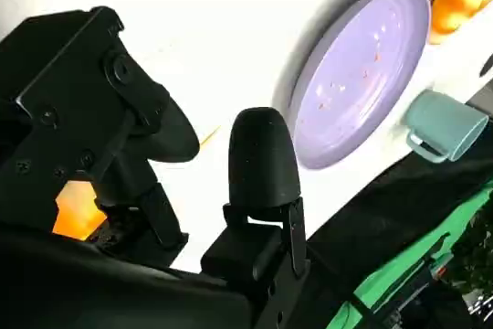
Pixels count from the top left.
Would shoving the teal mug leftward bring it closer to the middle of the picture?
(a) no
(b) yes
(b) yes
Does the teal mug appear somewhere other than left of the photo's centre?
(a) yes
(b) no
(a) yes
